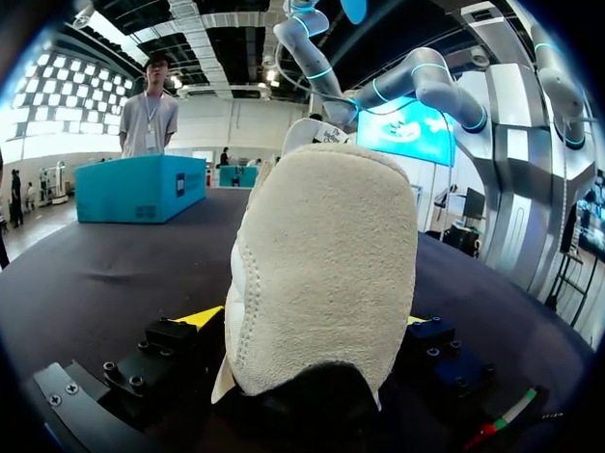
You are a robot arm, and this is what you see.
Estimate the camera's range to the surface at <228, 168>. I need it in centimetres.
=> 144 cm.
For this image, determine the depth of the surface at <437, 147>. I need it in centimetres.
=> 152 cm.
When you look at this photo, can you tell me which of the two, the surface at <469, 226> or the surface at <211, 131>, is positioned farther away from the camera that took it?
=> The surface at <211, 131>.
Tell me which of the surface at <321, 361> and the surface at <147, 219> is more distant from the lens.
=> The surface at <147, 219>.
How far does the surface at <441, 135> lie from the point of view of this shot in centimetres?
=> 146 cm.
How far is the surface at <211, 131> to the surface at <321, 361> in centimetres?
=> 705 cm.
